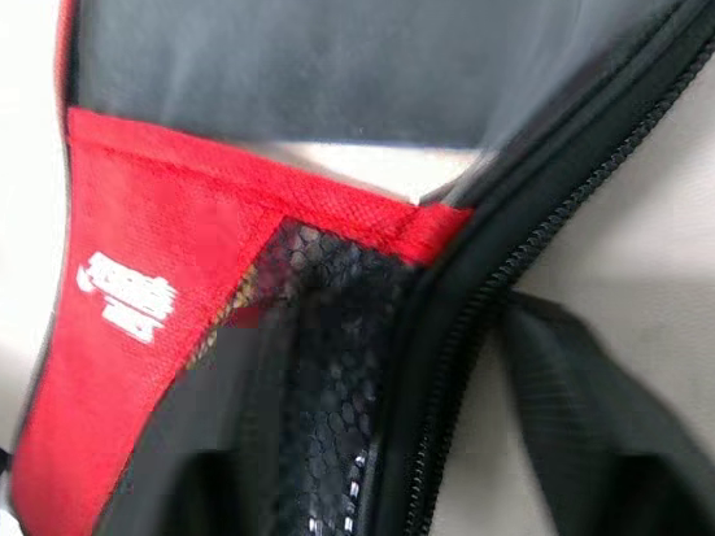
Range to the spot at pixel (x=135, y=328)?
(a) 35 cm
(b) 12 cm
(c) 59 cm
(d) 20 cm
(b) 12 cm
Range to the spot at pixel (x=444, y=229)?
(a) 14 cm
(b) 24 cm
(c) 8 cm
(c) 8 cm
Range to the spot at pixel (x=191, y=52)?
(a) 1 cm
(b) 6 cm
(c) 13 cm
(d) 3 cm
(c) 13 cm
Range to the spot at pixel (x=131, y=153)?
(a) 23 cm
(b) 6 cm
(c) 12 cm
(c) 12 cm
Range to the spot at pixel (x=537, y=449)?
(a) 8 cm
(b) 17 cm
(a) 8 cm
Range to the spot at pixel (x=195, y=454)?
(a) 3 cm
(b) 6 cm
(b) 6 cm
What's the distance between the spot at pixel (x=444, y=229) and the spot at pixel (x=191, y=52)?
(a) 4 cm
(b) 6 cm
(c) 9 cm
(c) 9 cm
